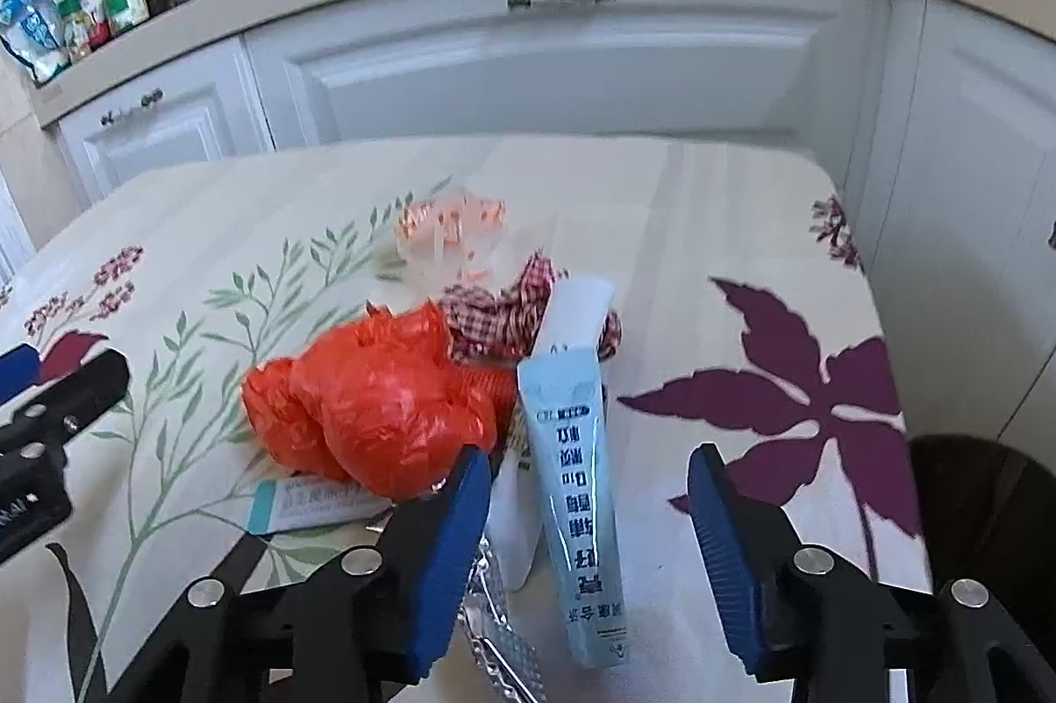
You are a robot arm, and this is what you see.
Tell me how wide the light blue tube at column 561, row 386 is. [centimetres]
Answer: Approx. 1.8 centimetres
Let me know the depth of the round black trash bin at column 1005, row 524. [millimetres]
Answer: Approx. 348 millimetres
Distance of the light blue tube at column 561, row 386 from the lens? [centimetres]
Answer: Approx. 15.1 centimetres
